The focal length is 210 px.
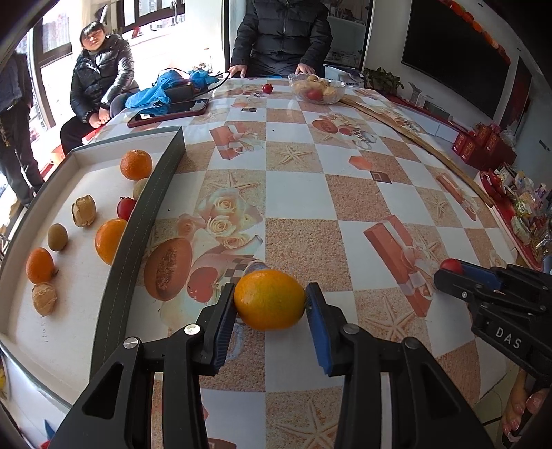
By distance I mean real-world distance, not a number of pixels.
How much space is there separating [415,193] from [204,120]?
0.33 m

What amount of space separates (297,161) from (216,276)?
0.512 feet

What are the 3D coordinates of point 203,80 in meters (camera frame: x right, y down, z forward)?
(-0.162, -0.372, 0.389)

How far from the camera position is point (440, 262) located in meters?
0.16

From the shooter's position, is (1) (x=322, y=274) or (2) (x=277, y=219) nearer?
(1) (x=322, y=274)

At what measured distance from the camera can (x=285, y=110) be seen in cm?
32.9

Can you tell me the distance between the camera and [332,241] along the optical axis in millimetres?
166

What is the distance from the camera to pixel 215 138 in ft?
0.84

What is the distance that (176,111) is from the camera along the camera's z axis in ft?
1.02

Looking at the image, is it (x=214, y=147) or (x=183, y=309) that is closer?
(x=183, y=309)

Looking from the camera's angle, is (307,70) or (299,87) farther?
(307,70)

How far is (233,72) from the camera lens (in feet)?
2.91

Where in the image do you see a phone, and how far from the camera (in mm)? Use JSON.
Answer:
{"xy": [169, 113], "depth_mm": 305}

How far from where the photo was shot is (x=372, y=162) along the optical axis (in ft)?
0.80

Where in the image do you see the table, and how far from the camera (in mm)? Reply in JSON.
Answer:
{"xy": [300, 193], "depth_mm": 197}

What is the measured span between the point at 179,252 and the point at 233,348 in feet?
0.27

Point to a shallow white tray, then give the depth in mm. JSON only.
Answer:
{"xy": [161, 172], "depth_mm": 177}

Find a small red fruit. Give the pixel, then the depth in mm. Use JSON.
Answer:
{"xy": [125, 208], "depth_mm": 153}

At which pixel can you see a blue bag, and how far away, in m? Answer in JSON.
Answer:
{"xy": [161, 90], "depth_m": 0.330}

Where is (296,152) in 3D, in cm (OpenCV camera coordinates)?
(3.1, -10.0, 24.0)

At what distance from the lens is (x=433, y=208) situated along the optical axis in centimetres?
20.2

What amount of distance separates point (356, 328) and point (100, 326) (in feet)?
0.43
